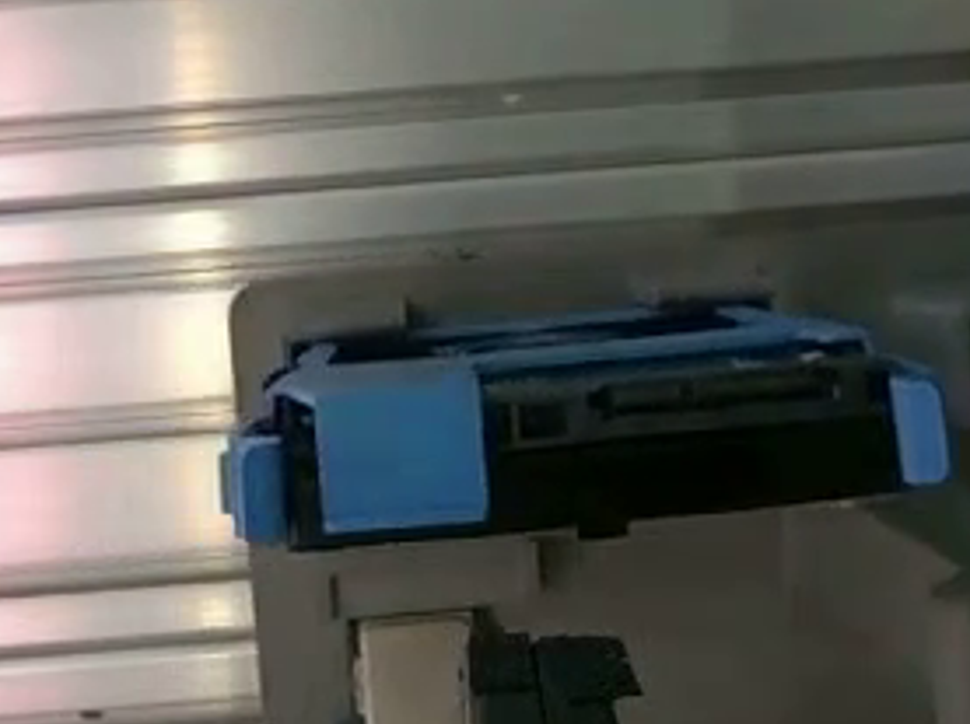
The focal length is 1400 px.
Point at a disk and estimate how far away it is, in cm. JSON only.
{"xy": [597, 431], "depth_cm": 22.3}
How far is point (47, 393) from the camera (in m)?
0.375
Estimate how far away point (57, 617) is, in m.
0.373
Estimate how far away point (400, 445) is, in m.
0.218
